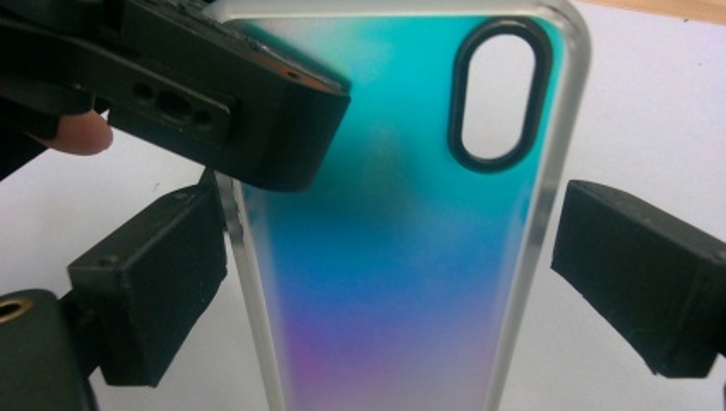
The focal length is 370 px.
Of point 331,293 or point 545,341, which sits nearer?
point 331,293

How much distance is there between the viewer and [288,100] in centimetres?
6.2

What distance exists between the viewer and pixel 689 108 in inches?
9.56

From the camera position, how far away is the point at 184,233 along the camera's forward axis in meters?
0.073

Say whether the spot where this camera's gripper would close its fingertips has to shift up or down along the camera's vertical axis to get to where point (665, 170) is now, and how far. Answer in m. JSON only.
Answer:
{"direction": "up", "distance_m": 0.027}

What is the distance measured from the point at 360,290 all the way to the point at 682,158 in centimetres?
23.3

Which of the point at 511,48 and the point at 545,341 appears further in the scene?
the point at 511,48

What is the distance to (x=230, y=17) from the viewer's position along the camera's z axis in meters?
0.081

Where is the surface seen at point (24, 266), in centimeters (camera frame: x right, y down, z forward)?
(-25.2, 4.6, 27.6)

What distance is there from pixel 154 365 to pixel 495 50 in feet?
1.104

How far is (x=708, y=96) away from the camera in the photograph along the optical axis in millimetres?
245

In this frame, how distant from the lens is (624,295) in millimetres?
74

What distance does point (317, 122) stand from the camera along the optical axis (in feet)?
0.217

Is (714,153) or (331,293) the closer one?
(331,293)

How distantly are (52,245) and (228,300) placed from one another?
0.169 metres

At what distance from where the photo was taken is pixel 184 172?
0.302m

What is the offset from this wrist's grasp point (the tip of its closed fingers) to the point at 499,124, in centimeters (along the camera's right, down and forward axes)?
(9.0, -6.5, 15.6)

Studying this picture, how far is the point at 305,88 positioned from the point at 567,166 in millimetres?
223

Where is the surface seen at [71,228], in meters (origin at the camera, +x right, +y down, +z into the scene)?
(-0.228, 0.018, 0.290)

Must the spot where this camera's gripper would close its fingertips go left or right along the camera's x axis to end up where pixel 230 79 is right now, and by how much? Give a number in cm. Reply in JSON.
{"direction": "left", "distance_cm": 3.0}

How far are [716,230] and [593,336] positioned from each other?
0.301 feet

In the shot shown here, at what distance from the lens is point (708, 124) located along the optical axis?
0.765 ft

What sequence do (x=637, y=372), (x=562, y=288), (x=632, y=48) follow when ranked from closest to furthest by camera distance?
(x=637, y=372), (x=562, y=288), (x=632, y=48)

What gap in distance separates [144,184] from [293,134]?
290 mm

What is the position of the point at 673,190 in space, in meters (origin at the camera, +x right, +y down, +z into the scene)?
(0.179, -0.008, 0.212)

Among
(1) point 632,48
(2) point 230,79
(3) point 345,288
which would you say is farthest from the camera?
(1) point 632,48

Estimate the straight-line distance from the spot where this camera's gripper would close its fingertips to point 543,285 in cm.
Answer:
12.5
